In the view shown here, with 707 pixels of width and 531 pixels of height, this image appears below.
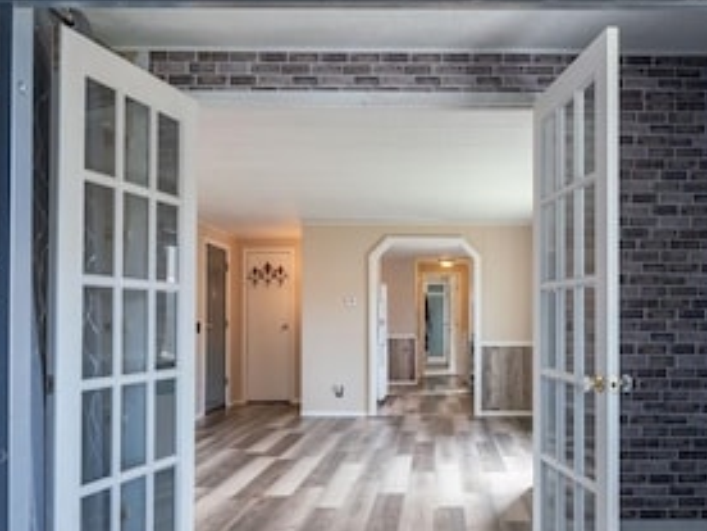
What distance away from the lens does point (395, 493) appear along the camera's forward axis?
16.2 ft

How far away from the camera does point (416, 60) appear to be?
136 inches

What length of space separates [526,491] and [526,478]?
42 centimetres

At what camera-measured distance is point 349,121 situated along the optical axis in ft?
15.3

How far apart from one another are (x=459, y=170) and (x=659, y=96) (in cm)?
277

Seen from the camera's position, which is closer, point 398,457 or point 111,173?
point 111,173

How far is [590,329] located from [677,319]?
84 cm

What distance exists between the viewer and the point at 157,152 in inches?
132

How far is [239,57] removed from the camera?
3.59 meters

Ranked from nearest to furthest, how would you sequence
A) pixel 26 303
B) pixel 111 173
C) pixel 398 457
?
pixel 26 303 < pixel 111 173 < pixel 398 457

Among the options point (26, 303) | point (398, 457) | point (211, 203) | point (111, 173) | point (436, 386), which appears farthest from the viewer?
point (436, 386)

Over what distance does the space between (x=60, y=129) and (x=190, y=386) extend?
1.21 m

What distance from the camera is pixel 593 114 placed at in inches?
103

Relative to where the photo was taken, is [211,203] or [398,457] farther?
[211,203]

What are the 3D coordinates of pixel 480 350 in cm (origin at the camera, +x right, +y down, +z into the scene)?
(160, 106, 897)

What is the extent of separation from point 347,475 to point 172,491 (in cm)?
247

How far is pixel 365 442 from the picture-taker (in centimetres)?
711

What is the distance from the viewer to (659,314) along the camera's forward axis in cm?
314

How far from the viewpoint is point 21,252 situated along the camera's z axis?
1.36 metres

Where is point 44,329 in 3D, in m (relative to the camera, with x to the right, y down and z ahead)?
(-1.05, 0.24, 2.80)

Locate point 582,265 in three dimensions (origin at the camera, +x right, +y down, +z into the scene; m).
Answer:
(0.86, 0.00, 2.64)

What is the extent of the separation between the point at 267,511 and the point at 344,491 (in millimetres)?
666
